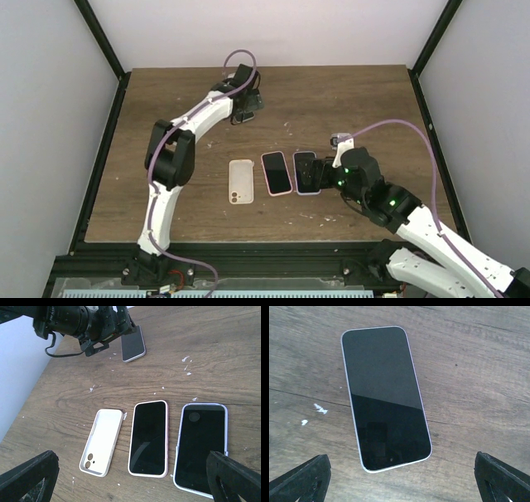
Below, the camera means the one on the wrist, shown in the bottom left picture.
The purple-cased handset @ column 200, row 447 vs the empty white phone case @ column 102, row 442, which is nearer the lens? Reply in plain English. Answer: Of the purple-cased handset @ column 200, row 447 and the empty white phone case @ column 102, row 442, the camera is closer to the purple-cased handset.
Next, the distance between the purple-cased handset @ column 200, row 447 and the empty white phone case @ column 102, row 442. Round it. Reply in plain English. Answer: Straight-line distance, the purple-cased handset @ column 200, row 447 to the empty white phone case @ column 102, row 442: 21cm.
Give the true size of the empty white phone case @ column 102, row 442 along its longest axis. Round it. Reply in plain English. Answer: In the real world, the longest dimension of the empty white phone case @ column 102, row 442 is about 15cm.
